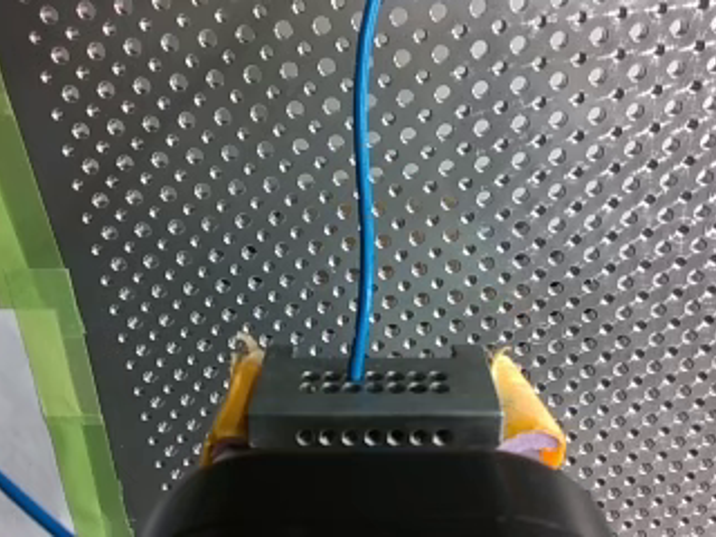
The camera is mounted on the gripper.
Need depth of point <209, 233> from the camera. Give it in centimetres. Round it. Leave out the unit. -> 40
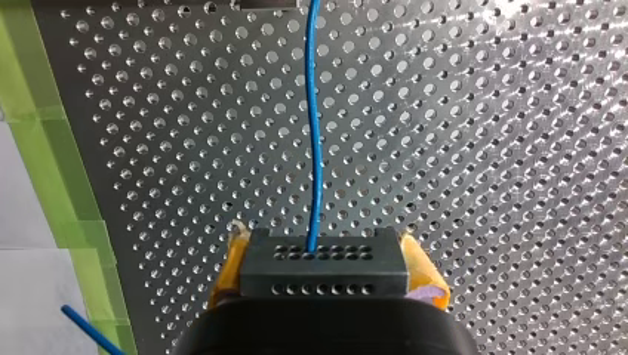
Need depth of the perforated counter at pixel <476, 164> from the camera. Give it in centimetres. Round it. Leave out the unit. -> 38
